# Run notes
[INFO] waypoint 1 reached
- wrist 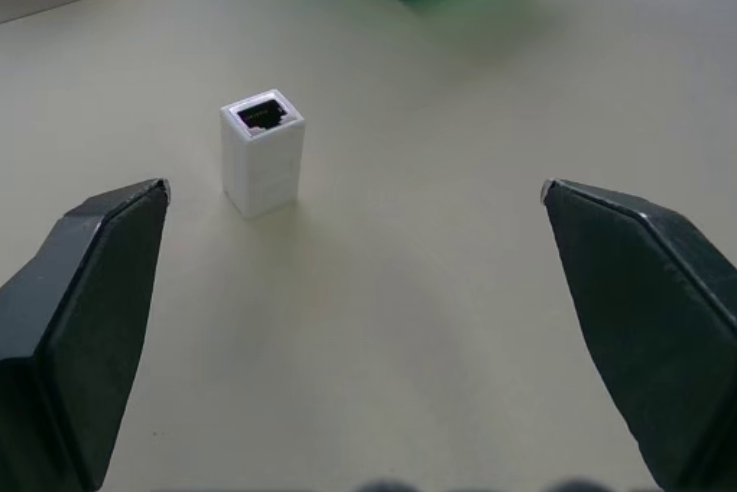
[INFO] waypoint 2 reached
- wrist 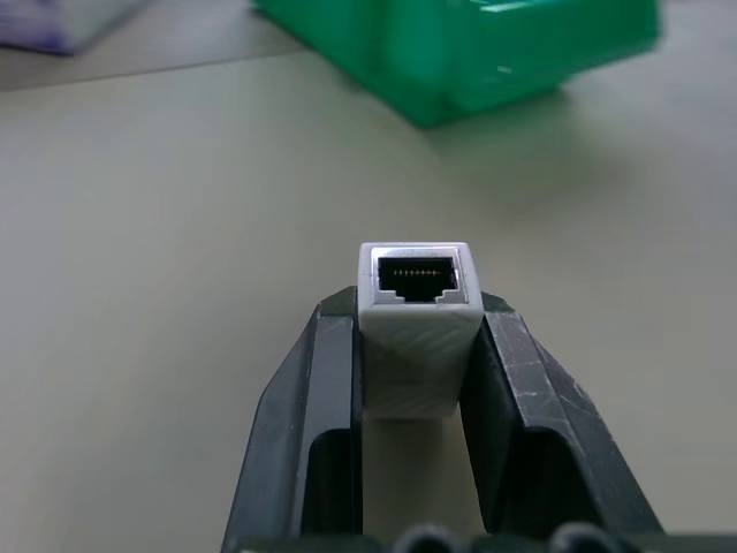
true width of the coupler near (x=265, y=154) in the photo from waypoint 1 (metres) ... 0.025
